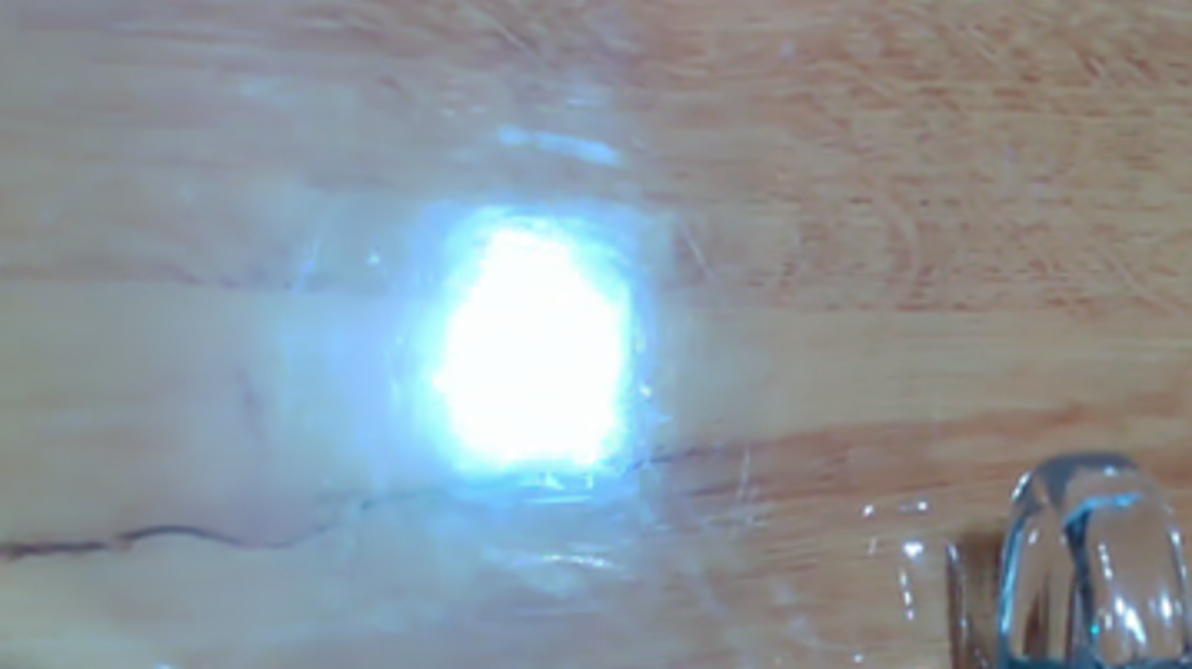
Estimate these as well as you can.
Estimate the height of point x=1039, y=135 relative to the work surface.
0.0 cm
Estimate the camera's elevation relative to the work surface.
33.2 cm
